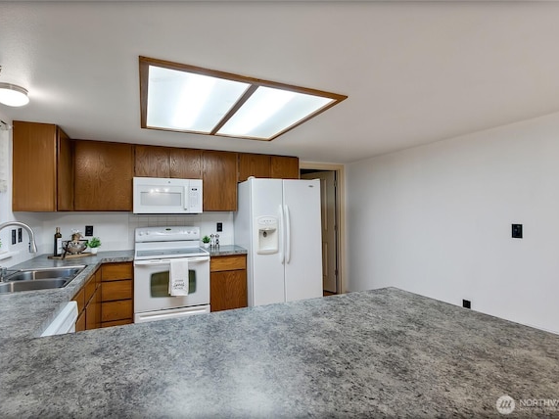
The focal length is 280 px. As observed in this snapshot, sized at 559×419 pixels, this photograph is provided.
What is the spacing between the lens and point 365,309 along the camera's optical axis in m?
1.19

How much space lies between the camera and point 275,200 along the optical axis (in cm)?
318

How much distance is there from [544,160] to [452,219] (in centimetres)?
88

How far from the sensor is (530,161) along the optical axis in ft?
7.59

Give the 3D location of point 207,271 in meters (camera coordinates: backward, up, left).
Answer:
(-2.95, -0.66, 0.78)

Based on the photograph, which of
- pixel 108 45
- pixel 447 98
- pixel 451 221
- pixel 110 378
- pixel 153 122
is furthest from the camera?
pixel 451 221

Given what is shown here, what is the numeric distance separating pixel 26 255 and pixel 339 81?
301 cm

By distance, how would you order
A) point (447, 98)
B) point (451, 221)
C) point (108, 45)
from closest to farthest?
point (108, 45), point (447, 98), point (451, 221)

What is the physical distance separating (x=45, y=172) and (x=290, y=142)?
7.31ft

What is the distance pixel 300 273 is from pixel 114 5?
2.84 metres

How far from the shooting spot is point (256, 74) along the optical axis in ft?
4.93

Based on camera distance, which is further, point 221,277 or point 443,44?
point 221,277

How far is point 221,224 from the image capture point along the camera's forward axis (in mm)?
3698

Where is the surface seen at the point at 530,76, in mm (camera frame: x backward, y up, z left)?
(-1607, 751, -1419)

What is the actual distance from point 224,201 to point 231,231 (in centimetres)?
53

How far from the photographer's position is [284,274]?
3.18 m

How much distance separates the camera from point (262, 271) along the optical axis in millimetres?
3092

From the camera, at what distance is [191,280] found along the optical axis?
2885 mm

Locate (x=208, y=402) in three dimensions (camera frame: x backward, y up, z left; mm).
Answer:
(-585, -410, 152)

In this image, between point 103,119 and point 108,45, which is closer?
point 108,45

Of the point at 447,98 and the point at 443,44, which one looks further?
the point at 447,98

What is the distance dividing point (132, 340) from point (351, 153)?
329 centimetres

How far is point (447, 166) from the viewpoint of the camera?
2.94 meters
